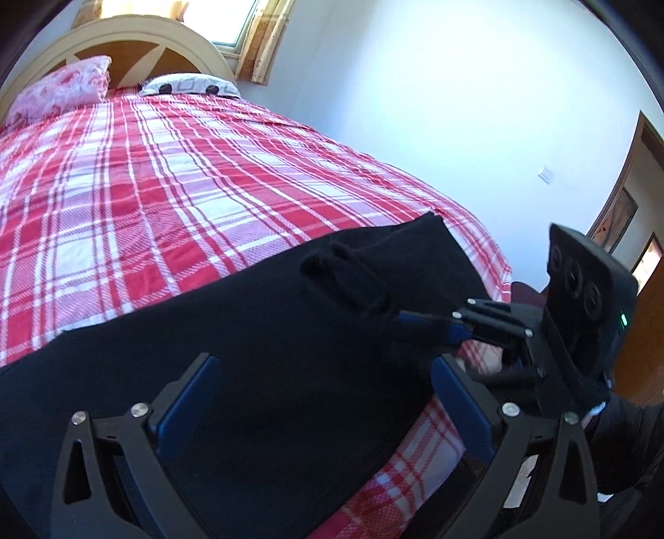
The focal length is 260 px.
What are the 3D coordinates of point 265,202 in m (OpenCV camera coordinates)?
(-0.068, -0.093, 0.273)

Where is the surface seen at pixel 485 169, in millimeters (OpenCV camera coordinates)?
(983, -700, 1220)

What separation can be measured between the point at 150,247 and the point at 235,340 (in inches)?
5.04

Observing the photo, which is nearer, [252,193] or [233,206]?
[233,206]

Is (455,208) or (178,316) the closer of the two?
(178,316)

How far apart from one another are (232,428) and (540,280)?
182.4 cm

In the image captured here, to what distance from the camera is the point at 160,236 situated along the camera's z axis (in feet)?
0.635

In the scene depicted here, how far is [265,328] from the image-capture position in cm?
14.8

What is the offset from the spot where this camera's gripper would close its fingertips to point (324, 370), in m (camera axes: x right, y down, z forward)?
(0.000, 0.017, 0.015)

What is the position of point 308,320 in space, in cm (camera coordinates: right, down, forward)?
(-1.1, 2.4, 16.2)

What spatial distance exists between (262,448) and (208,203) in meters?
0.243

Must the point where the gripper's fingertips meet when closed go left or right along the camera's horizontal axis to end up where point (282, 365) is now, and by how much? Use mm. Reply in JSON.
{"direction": "left", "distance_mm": 24}

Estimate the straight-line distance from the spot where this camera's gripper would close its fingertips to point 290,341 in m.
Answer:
0.027

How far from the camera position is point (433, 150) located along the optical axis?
4.503 ft

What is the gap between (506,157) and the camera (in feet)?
3.630

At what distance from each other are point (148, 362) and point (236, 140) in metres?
0.496

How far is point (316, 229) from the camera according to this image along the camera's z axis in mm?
252

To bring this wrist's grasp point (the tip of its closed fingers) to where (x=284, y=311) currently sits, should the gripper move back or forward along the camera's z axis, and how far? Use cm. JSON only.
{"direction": "forward", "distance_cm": 3.0}

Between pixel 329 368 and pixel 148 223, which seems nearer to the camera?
pixel 329 368

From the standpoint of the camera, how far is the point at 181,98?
767mm

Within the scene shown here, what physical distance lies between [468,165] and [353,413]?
165.5 cm

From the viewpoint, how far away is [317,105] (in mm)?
1722

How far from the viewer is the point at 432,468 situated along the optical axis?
0.135 m

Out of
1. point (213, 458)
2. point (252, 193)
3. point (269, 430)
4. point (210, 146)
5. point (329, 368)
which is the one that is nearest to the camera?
point (213, 458)

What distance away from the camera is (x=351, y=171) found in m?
0.557

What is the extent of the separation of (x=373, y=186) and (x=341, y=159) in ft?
0.680

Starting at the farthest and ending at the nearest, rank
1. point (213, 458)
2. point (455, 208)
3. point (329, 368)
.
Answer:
point (455, 208) > point (329, 368) > point (213, 458)
